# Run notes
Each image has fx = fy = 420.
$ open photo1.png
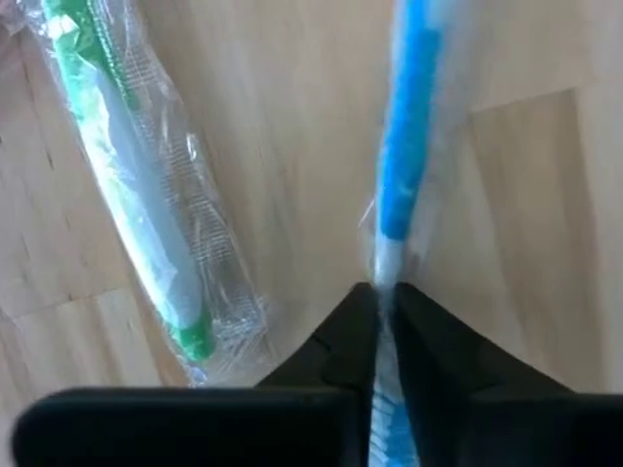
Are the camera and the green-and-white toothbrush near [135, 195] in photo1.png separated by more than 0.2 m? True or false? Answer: False
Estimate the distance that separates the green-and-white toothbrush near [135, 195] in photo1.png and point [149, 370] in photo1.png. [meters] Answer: 0.040
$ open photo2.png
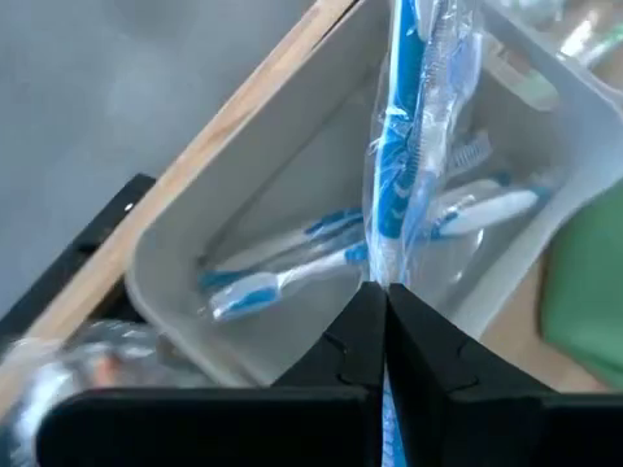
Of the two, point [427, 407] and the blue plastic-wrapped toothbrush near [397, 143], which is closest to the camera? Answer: point [427, 407]
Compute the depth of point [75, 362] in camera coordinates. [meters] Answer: 0.142
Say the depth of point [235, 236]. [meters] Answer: 0.230
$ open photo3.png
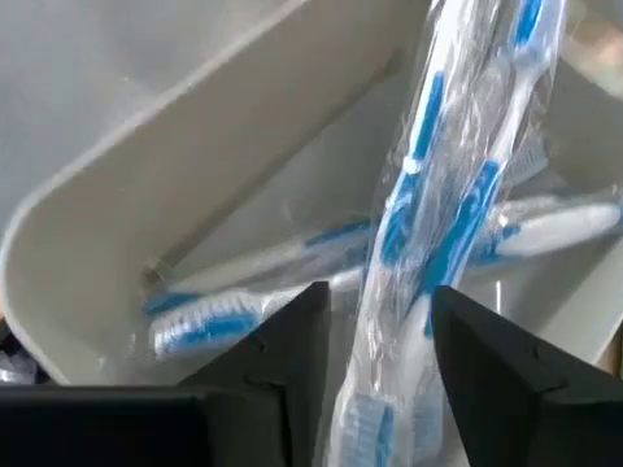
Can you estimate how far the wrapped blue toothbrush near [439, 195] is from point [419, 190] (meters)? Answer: 0.009
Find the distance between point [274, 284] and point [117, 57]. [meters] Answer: 0.145
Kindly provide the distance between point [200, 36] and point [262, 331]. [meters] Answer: 0.181
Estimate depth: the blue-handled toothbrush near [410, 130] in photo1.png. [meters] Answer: 0.097
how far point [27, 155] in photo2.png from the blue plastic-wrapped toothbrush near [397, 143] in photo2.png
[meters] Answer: 1.263
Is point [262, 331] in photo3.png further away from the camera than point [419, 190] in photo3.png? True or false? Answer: False
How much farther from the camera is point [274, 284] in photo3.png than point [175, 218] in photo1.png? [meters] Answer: 0.039
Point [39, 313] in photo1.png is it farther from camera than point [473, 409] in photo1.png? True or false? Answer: True
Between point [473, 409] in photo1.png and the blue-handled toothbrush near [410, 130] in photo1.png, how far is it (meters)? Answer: 0.065
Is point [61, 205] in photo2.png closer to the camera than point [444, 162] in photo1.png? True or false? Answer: False
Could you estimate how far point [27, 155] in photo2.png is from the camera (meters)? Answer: 1.120
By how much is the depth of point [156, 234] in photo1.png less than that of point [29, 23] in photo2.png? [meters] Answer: 1.083
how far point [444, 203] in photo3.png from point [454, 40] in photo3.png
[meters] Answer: 0.050
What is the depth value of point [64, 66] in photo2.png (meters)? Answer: 1.161
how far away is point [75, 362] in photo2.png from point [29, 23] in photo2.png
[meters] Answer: 1.374
